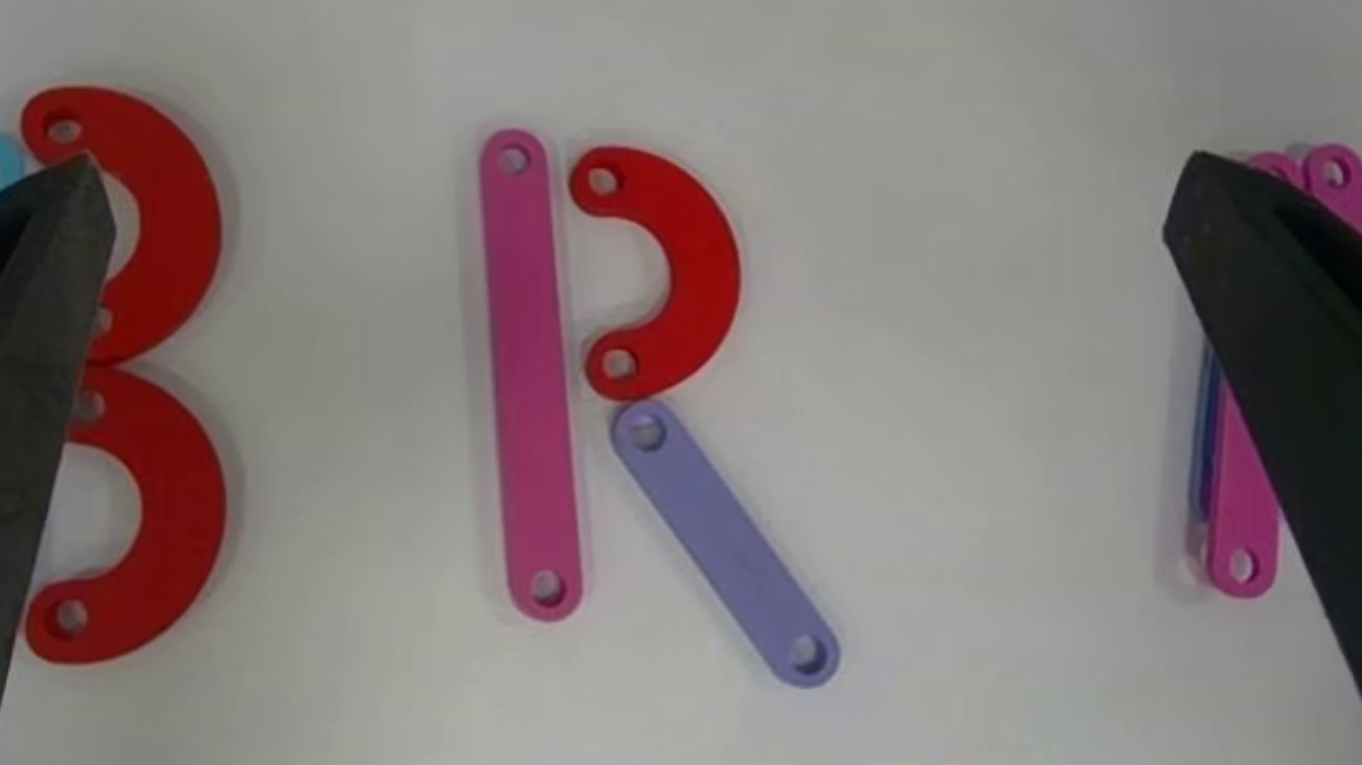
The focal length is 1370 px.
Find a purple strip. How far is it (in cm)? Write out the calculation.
Pixel: (722, 540)
Opposite edges: (627, 407), (824, 683)
Apparent size = √((824 − 627)² + (683 − 407)²) = 339 px
Actual size ≈ 8.9 cm
Distance = focal length × actual size / apparent size = 1370 × 8.9 / 339 = 36.0 cm
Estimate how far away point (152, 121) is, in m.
0.353
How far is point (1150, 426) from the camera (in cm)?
38.8
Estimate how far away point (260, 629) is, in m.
0.337
